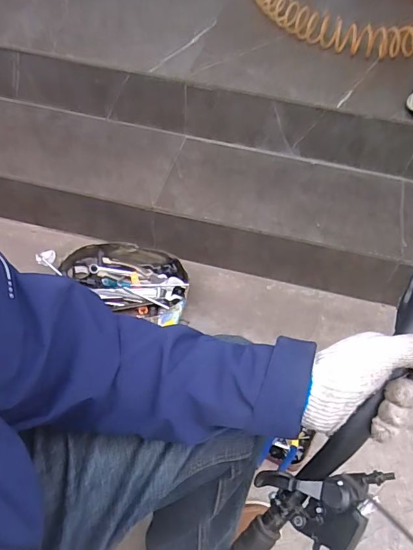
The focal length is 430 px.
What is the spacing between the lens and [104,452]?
406 mm

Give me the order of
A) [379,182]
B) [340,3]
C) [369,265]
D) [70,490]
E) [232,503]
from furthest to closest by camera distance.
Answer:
[340,3] > [379,182] > [369,265] > [232,503] > [70,490]

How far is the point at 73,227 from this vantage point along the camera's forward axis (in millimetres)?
1202

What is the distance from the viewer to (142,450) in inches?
15.80

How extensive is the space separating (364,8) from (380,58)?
23.7 cm

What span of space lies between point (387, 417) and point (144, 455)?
0.230m

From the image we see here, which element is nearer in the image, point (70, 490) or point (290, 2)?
point (70, 490)

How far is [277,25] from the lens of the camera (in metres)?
1.251

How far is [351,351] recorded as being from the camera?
13.97 inches

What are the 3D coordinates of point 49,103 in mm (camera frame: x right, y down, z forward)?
(-449, -476, 1318)

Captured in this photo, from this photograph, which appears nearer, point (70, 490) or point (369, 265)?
point (70, 490)

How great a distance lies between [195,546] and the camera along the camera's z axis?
1.824 ft

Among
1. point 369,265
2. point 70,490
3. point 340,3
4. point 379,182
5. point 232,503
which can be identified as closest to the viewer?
point 70,490

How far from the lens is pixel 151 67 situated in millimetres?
1147

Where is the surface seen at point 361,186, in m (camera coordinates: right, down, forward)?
(0.386, -0.212, 1.108)

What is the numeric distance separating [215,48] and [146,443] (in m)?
1.028

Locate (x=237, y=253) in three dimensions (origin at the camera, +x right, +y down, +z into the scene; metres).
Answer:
(0.079, -0.047, 1.105)

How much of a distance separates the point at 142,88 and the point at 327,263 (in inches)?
25.87

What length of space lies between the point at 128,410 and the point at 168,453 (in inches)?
3.22

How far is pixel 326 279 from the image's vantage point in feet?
3.538

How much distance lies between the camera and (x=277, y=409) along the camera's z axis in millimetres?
351

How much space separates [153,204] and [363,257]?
50.8 centimetres

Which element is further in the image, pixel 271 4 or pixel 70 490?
pixel 271 4
